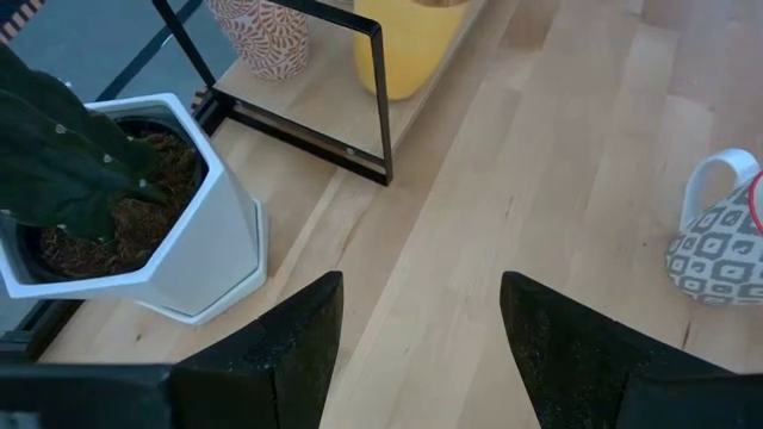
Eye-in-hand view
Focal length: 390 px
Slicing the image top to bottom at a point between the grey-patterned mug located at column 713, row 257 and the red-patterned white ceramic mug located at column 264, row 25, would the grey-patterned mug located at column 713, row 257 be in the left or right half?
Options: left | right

right

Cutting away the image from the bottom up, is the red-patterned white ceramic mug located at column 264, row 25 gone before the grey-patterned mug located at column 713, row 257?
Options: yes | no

no

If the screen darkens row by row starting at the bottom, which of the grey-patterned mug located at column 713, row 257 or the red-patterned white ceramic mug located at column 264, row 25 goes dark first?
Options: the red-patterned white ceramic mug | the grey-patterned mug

the grey-patterned mug

